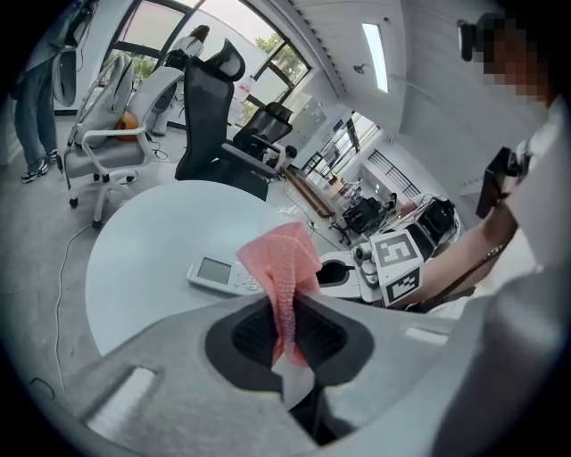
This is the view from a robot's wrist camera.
The point at (199,207) or the point at (393,247): which one is nearer the camera?
Options: the point at (199,207) | the point at (393,247)
-> the point at (393,247)
Let me know the depth of the point at (267,212).
Options: 7.7 in | 30.9 in | 15.4 in | 3.8 in
-> 15.4 in
Tell me by how much the point at (335,285) is farther from the camera than the point at (198,294).
Options: 1.8 in | 1.2 in
-> 1.2 in
Kindly provide the distance between the point at (335,285) and the point at (199,207).
Options: 16.7 in | 11.3 in
-> 11.3 in
From the camera's point of view, which is nearer: the point at (289,138) or the point at (232,180)?
Options: the point at (289,138) | the point at (232,180)
-> the point at (232,180)
